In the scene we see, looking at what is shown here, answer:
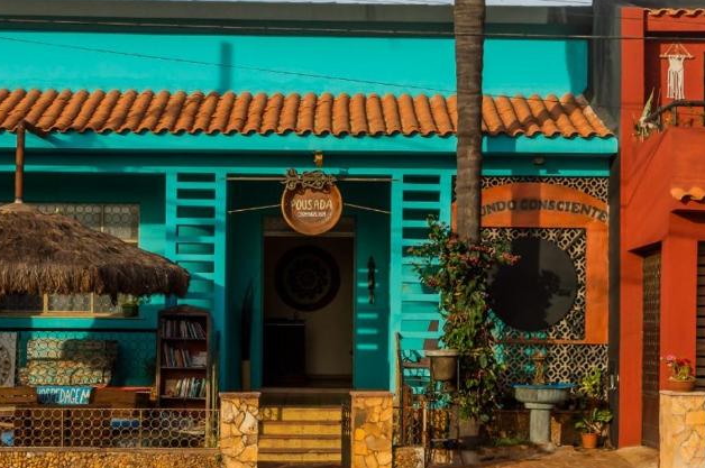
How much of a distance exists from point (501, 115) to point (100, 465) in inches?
291

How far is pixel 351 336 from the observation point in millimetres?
20537

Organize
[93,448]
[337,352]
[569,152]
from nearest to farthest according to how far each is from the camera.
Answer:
[93,448]
[569,152]
[337,352]

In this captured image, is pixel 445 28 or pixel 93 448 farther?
pixel 445 28

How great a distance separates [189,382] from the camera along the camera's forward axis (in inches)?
623

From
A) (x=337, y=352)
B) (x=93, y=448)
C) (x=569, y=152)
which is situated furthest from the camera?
(x=337, y=352)

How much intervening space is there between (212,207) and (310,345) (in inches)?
182

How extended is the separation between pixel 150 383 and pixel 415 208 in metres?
4.25

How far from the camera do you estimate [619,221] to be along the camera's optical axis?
1580cm

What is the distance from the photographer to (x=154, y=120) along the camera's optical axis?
1632 centimetres

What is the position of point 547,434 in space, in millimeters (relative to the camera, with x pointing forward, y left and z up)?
(15393, -2404, -2481)

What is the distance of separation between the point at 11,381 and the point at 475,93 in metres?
7.02

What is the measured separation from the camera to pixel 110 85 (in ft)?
59.1

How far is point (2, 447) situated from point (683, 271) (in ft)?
24.1

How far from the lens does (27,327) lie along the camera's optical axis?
17143 mm

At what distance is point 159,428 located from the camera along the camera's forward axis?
13175 millimetres

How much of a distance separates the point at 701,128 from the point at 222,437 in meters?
6.28

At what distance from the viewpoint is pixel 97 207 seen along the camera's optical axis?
17803 mm

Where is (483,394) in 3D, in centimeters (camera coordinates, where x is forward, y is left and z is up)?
(1477, -154, -190)

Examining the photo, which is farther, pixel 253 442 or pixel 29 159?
pixel 29 159

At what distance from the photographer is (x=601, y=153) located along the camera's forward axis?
1602 cm

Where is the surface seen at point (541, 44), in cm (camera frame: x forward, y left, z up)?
(1797, -270, 271)

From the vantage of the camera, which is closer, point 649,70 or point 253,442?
point 253,442
